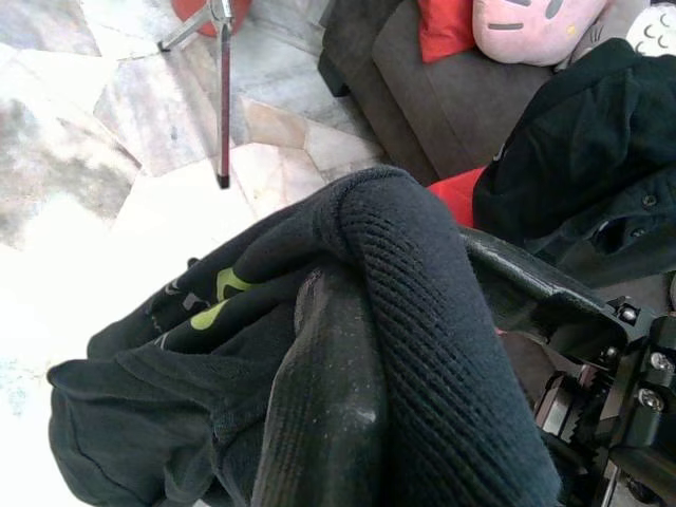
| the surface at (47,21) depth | 92.9 cm. |
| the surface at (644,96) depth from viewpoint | 42.6 cm. |
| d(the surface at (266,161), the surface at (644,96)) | 82.7 cm. |
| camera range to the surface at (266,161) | 108.4 cm. |
